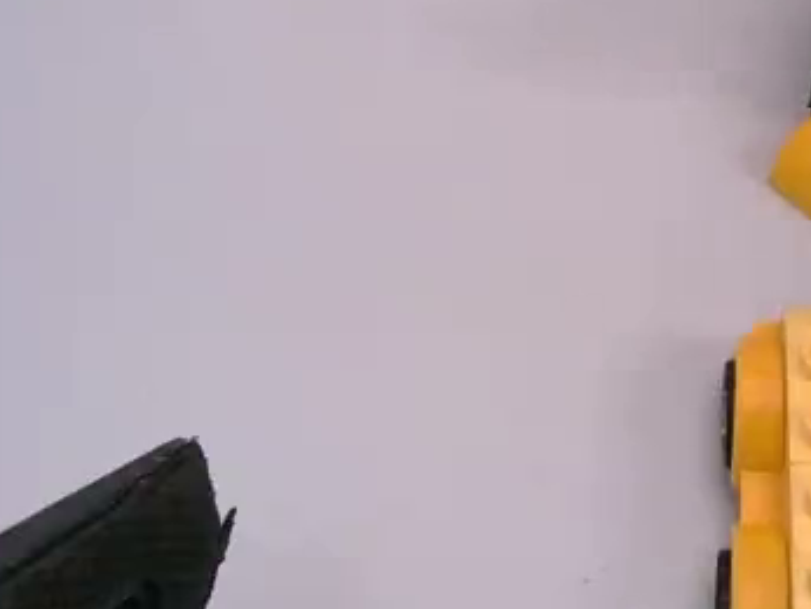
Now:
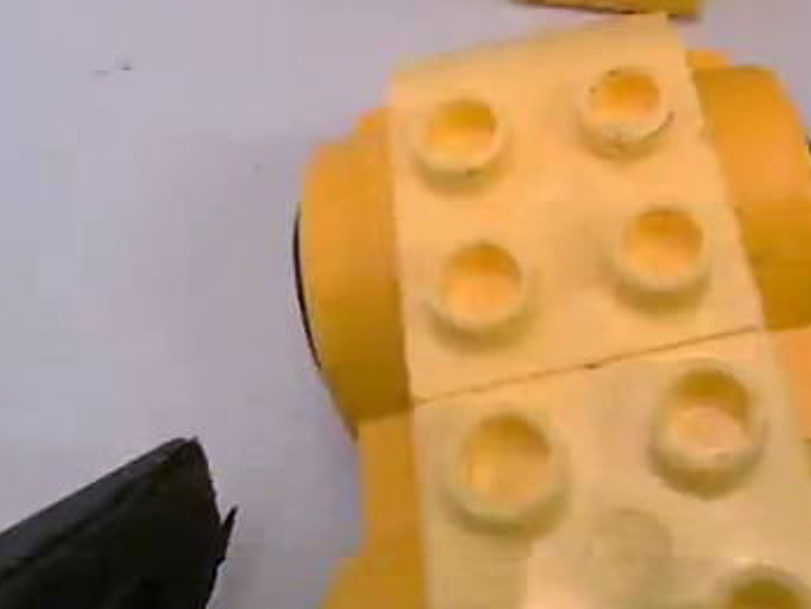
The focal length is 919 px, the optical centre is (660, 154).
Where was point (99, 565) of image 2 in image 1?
on the gripper
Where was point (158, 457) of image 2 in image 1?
on the gripper
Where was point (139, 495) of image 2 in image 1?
on the gripper
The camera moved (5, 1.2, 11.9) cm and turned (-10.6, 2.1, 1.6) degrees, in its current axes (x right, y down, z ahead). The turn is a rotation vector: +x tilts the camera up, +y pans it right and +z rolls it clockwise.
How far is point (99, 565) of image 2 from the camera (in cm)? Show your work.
In image 1: it moves with the camera, so can't triangulate
Depth by eye ≈ 7.5 cm
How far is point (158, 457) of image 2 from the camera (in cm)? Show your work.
In image 1: it moves with the camera, so can't triangulate
Depth by eye ≈ 8.6 cm
